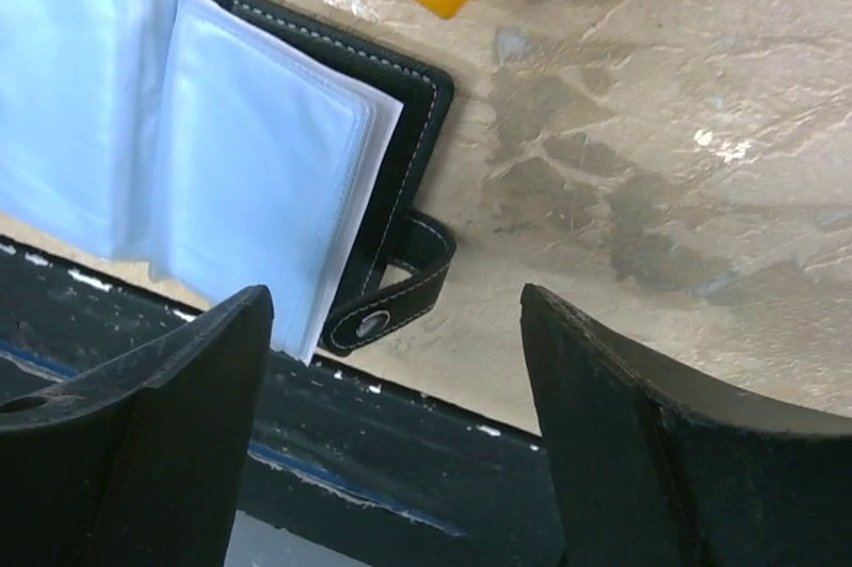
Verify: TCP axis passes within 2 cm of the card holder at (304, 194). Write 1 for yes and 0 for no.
0
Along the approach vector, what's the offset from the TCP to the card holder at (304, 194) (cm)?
approximately 1.8 cm
